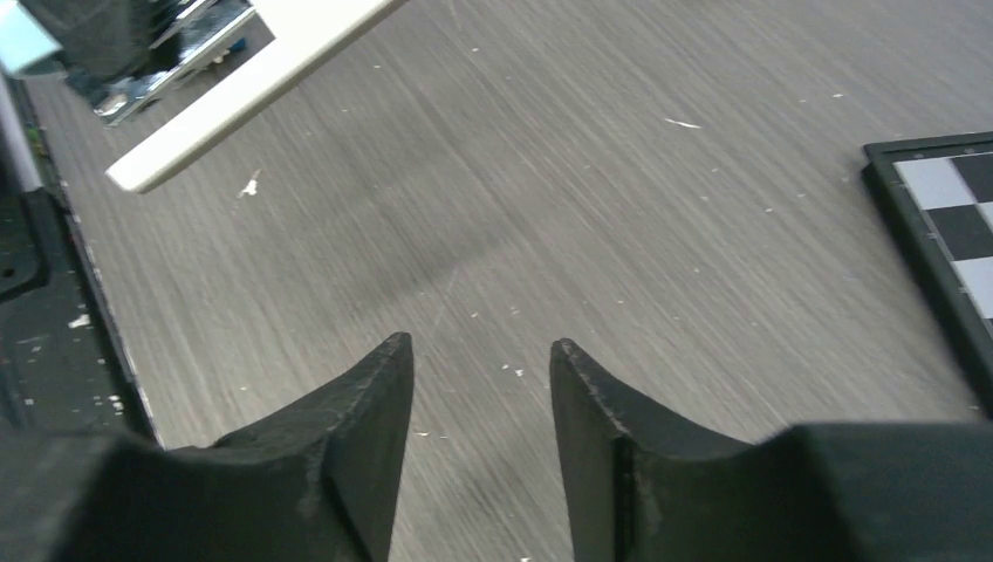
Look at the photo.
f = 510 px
(1) Compute the lateral displacement of the chessboard @ 929,175 from the center of the fingertips. Roughly is fine. Spell it out.
Solution: Twenty-eight centimetres to the right.
(2) How far must the end effector move forward until its tips are level with the chessboard @ 929,175? Roughly is fine. Spell it out.
Solution: Seventeen centimetres.
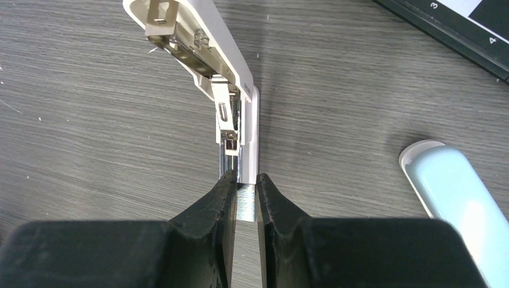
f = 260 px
(3) Compute the lateral displacement of the light blue stapler @ 453,193 from the center of the fingertips. Roughly is fine. Spell it out.
Solution: Eleven centimetres to the right.
